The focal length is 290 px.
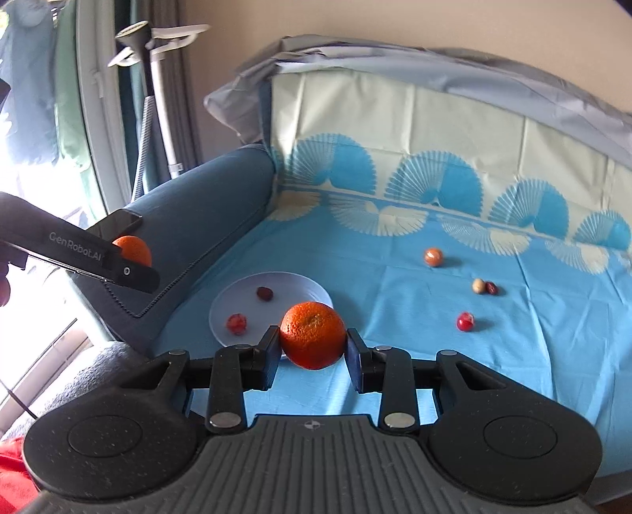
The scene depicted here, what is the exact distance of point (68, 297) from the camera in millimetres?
366

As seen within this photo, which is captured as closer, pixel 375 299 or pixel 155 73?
pixel 375 299

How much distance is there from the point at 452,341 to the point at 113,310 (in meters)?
0.52

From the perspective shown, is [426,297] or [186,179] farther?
[186,179]

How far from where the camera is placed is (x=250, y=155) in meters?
0.79

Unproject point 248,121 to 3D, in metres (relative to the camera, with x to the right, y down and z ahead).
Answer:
(-0.208, -0.453, 0.845)

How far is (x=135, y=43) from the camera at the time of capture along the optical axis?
1.921ft

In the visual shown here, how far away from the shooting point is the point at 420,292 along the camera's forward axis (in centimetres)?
52.6

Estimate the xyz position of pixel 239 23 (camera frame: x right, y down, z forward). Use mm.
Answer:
(-271, -882, 788)

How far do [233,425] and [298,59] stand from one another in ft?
2.95

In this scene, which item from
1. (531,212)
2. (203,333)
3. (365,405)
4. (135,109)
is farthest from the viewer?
(135,109)

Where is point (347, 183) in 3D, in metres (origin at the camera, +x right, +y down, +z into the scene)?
(0.092, -0.228, 0.800)

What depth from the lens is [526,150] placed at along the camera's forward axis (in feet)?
1.97

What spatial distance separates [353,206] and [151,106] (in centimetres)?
71.4

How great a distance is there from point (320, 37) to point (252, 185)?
495 millimetres

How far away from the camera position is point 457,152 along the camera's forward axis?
67.6cm

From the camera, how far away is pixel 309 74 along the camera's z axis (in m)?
0.71

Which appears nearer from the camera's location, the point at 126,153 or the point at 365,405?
the point at 365,405

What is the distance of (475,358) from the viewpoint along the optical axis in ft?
1.27

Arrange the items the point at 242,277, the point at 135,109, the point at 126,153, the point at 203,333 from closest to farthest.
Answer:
the point at 203,333, the point at 242,277, the point at 135,109, the point at 126,153

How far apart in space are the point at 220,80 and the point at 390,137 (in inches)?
28.47

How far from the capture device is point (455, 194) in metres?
0.72
